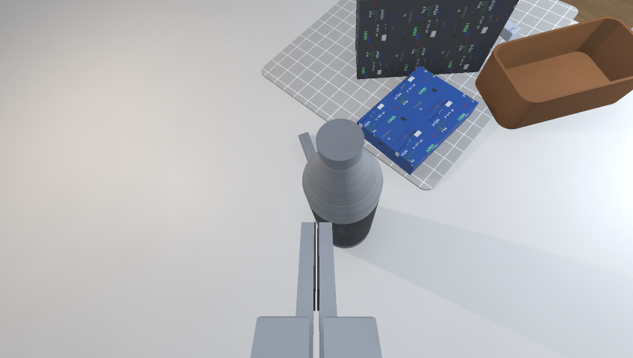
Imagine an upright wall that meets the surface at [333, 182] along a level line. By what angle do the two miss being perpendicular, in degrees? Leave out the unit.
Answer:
64
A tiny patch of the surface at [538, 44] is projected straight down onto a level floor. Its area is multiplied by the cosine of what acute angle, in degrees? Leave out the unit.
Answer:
90
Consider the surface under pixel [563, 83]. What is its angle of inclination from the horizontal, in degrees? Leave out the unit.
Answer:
0
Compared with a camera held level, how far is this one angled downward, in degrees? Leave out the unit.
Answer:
67
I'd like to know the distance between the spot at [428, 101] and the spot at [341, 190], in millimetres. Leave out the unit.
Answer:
255
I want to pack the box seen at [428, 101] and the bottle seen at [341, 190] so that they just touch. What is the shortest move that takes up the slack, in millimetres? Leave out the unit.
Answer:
72
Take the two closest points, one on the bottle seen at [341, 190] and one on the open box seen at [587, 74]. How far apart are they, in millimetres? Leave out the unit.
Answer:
219
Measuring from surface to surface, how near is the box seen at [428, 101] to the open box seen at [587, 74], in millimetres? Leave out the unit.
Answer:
27
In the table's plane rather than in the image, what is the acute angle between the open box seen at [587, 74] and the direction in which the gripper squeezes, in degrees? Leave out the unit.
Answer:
13
